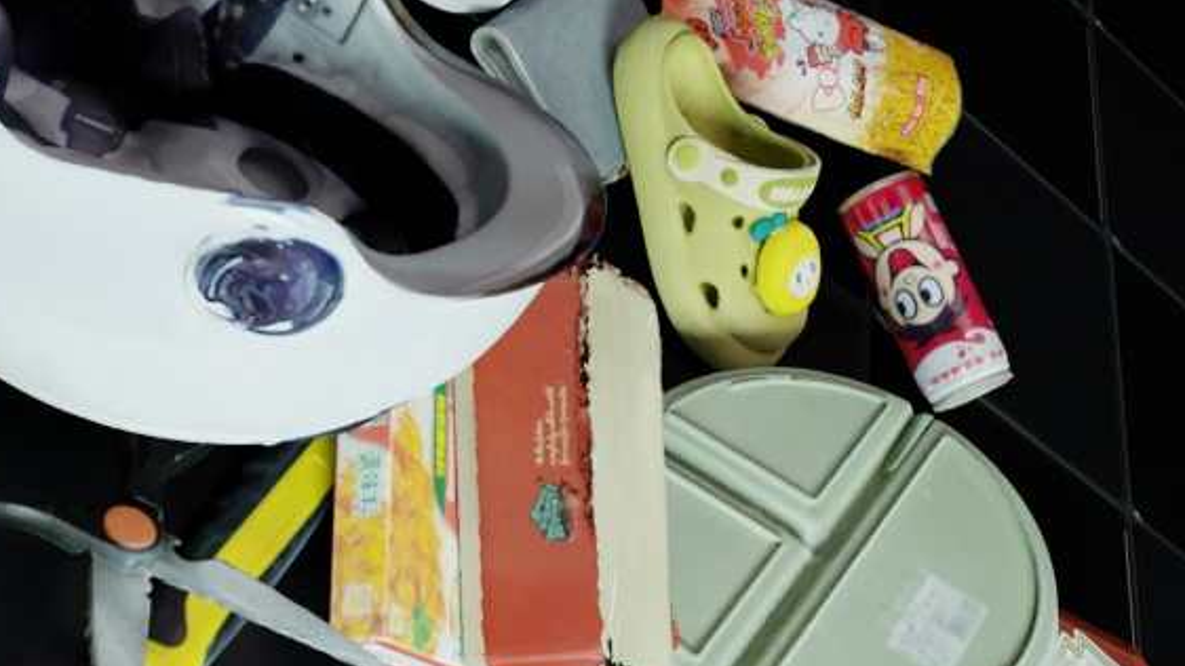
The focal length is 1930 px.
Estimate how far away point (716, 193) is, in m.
0.936
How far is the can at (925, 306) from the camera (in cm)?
112.5
